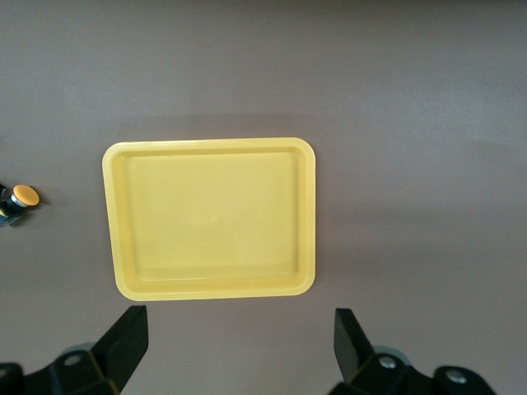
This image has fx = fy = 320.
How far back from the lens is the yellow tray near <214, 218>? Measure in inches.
21.3 inches.
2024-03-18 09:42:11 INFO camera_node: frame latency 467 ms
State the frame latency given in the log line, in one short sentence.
The frame latency is 467 ms.
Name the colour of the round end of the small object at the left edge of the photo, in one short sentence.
The round end is orange.
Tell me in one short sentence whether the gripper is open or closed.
The gripper is open.
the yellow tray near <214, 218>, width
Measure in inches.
13.1 inches.
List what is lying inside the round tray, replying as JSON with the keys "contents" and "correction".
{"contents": [], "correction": "The tray is rectangular with rounded corners, not round, and it is empty."}
